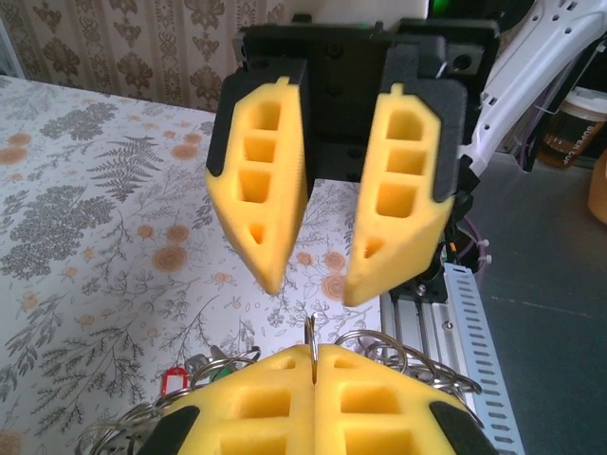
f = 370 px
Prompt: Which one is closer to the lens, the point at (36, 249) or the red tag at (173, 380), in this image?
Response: the red tag at (173, 380)

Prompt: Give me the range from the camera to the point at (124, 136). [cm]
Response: roughly 59.3 centimetres

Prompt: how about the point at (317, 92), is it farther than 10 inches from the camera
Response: no

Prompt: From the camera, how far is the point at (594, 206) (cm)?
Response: roughly 61.6 centimetres

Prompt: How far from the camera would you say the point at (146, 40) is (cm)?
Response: roughly 66.7 centimetres

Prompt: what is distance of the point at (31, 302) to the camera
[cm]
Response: roughly 37.5 centimetres

